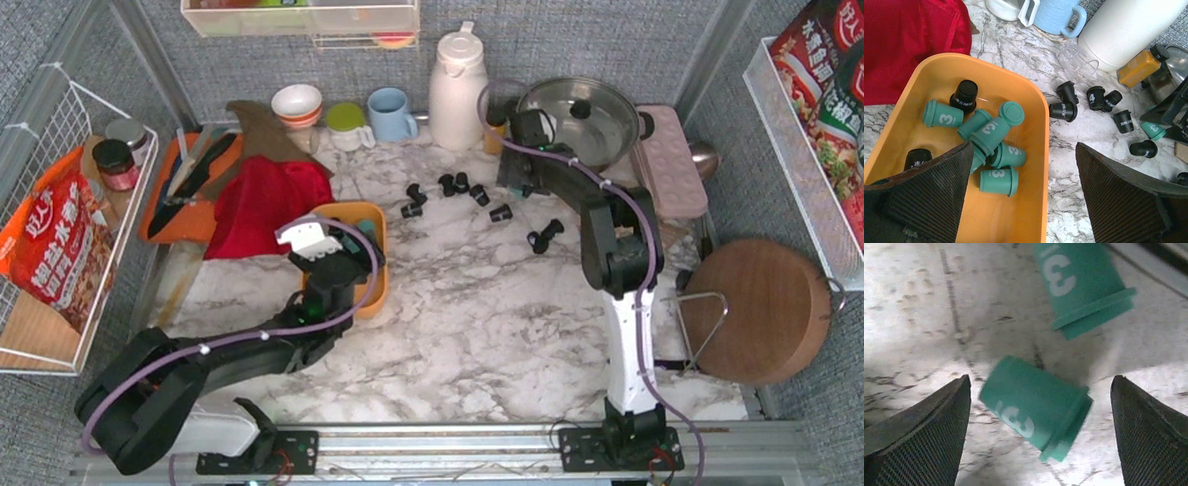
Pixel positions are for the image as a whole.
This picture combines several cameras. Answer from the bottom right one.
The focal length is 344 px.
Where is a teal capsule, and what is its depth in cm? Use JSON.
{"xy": [1033, 407], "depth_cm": 13.1}
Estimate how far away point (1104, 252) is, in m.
0.127
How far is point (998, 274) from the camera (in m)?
0.155
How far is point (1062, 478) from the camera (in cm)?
17.3
